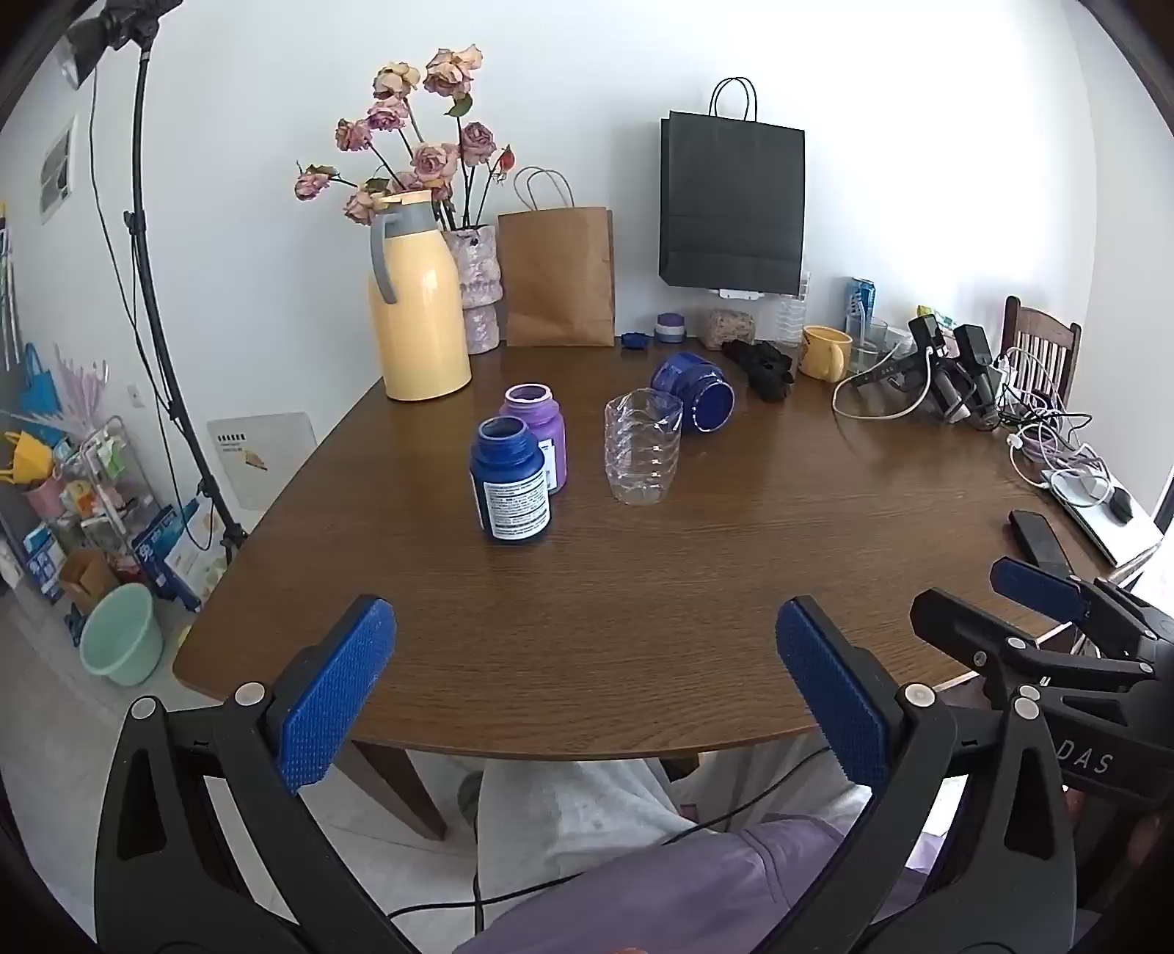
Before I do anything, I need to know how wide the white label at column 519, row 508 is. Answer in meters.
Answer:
Around 0.051 m, I'd say.
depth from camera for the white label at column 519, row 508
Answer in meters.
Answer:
It's 0.360 m away.
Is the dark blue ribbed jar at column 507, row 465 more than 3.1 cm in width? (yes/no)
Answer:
yes
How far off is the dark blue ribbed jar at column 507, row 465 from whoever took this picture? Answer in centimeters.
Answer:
Its depth is about 34.5 cm.
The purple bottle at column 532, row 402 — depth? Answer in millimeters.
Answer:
Estimated at 390 mm.
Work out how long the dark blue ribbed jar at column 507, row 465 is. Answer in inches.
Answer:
It comes to about 4.2 in.
